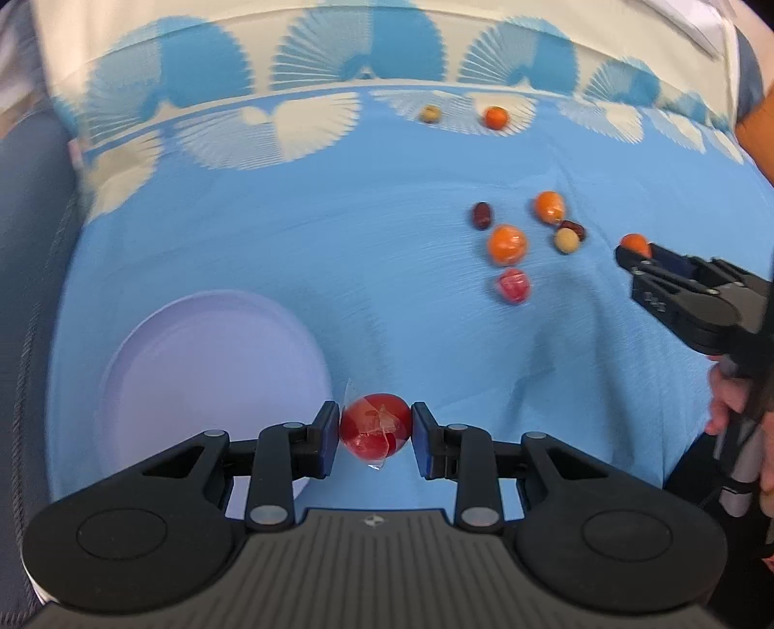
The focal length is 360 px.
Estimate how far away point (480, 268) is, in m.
0.333
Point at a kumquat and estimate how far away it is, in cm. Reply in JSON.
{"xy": [549, 206], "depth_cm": 35.1}
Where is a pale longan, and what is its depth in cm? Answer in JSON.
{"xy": [566, 239], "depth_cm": 33.5}
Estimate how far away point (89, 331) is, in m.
0.285
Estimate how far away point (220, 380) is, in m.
0.267
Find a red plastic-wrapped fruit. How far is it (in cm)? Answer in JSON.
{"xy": [375, 430], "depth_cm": 13.6}
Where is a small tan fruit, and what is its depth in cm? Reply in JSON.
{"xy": [428, 114], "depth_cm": 44.1}
